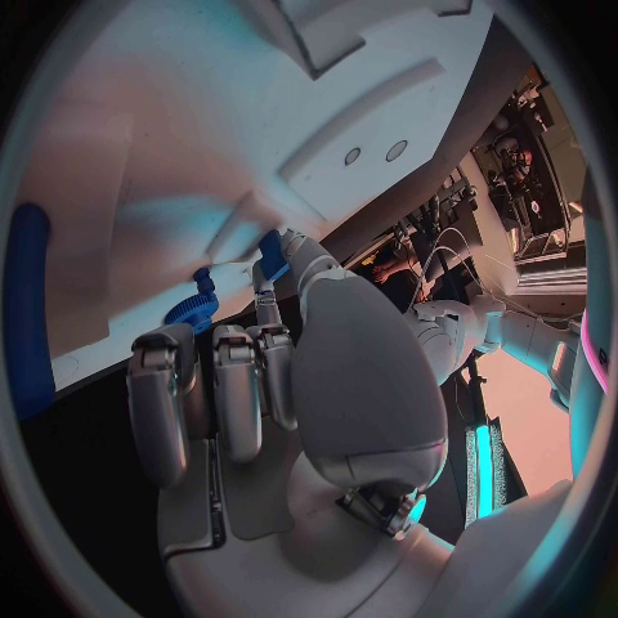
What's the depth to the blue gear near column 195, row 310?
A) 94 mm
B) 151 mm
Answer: B
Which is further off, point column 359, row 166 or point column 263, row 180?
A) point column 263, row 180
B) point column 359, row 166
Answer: B
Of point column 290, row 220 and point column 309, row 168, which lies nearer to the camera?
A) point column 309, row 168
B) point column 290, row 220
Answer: A
